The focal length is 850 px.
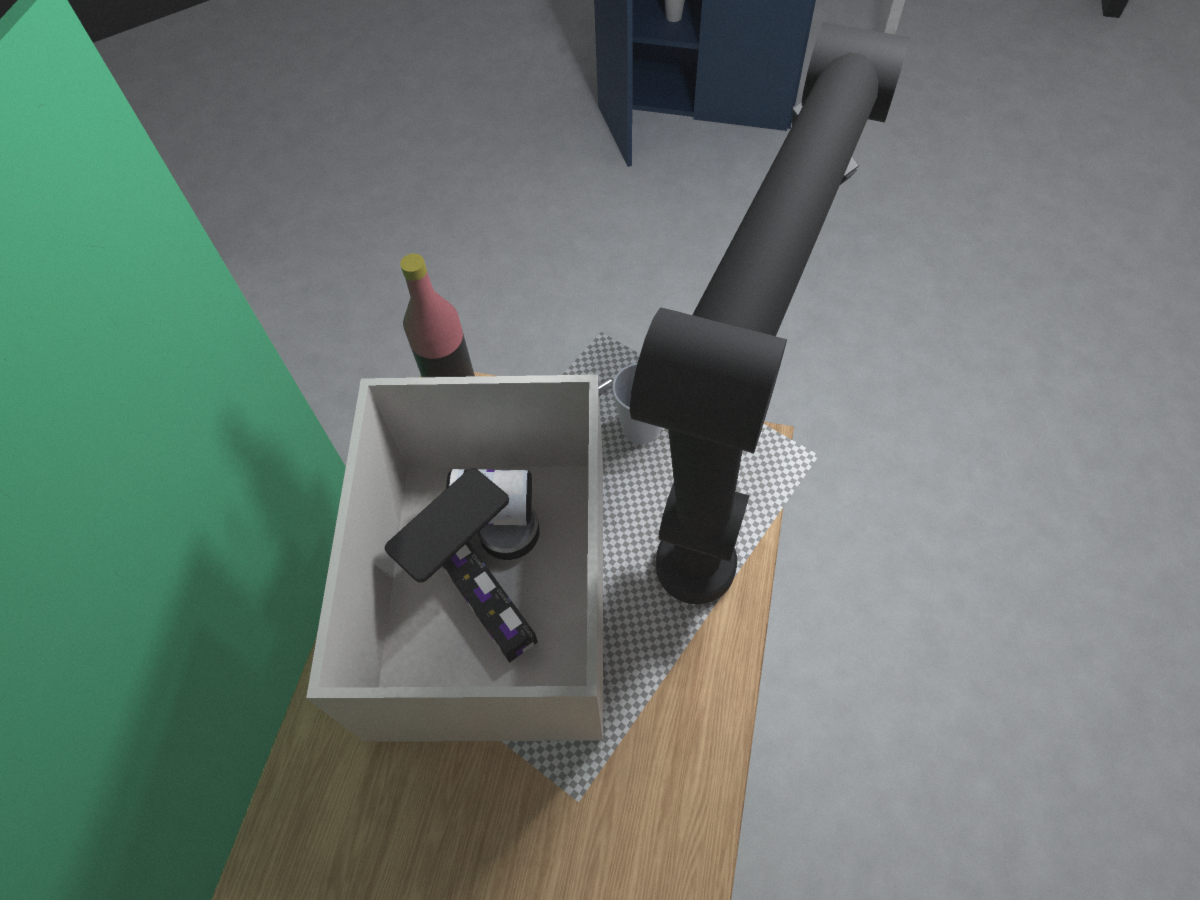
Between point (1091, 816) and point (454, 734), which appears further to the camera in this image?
point (1091, 816)

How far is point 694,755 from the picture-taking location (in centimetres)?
105.2

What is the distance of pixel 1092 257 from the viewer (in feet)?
7.639

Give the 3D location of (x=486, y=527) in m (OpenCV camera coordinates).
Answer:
(-0.156, 0.106, 1.172)

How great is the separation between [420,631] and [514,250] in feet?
4.925

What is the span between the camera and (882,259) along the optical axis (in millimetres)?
2348

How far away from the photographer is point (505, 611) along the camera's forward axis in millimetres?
1106

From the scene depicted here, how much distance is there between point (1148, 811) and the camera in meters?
1.637

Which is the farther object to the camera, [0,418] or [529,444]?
[529,444]

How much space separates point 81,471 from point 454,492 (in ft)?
1.500

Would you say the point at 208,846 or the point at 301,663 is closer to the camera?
the point at 208,846

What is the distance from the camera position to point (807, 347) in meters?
2.207

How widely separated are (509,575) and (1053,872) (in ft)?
4.003

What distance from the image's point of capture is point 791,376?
7.097 ft

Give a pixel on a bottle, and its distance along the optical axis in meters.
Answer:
(433, 326), 1.136 meters

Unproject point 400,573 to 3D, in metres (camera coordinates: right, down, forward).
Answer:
(-0.276, 0.171, 1.180)

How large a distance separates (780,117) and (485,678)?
2082 millimetres

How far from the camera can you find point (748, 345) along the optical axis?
56.7 centimetres
